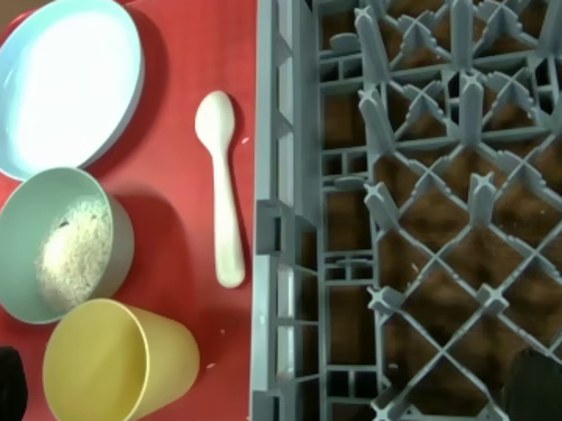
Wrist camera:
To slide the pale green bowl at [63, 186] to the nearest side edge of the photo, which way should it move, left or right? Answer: left
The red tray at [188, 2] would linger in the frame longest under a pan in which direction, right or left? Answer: left
